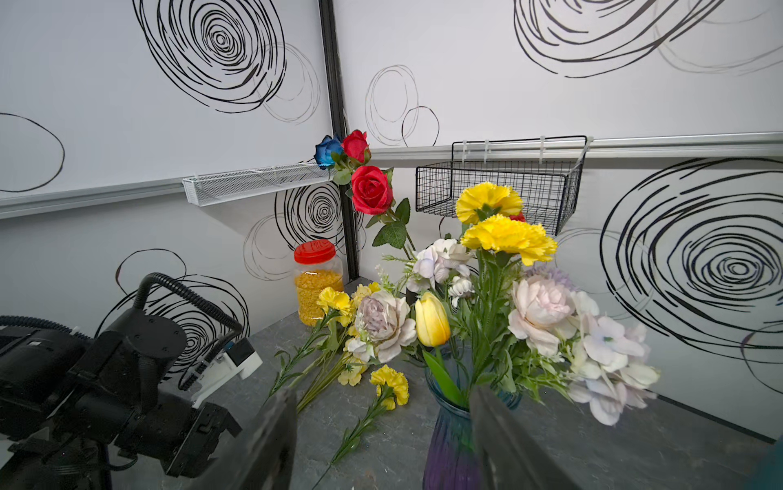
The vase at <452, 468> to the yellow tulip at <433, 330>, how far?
About 169 millimetres.
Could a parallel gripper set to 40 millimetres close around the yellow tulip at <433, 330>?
Yes.
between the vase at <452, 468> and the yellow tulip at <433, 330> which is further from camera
The vase.
